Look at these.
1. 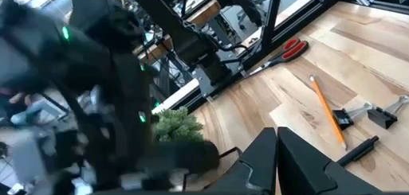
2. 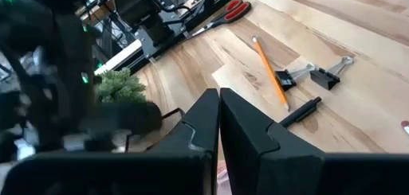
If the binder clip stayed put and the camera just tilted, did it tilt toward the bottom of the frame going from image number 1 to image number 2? Yes.
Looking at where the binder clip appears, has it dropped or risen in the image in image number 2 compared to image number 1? Risen.
